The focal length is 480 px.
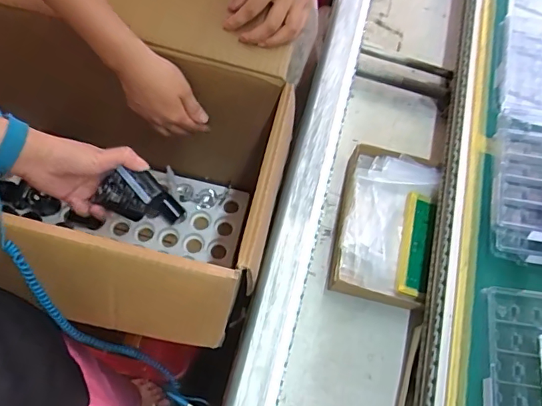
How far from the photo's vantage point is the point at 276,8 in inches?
20.55

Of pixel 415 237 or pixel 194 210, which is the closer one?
pixel 415 237

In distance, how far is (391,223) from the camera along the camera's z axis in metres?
0.673

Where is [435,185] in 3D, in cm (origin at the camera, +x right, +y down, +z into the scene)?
(23.4, -2.5, 67.8)

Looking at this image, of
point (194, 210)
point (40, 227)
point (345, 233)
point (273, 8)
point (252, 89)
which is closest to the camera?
point (40, 227)

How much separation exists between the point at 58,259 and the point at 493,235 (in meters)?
0.473

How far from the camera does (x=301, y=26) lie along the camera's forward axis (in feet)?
1.808

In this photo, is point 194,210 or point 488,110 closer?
point 488,110

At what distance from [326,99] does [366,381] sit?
14.43 inches

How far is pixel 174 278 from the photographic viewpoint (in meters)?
0.463

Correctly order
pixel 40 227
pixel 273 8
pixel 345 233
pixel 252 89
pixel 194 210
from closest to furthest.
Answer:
pixel 40 227, pixel 273 8, pixel 252 89, pixel 345 233, pixel 194 210

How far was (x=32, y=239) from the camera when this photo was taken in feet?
1.494

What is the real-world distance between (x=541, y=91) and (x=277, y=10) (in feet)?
1.289

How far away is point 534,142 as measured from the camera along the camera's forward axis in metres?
0.596

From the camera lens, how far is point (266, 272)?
21.07 inches

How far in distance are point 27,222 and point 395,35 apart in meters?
0.659

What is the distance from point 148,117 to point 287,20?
0.648 feet

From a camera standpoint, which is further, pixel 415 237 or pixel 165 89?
pixel 415 237

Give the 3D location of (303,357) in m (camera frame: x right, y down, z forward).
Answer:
(0.041, 0.197, 0.608)

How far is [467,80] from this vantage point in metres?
0.683

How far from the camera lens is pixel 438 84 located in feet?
2.521

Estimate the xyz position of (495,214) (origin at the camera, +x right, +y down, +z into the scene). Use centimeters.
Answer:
(25.9, 1.3, 55.0)

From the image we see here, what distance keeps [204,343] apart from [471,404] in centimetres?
29.0
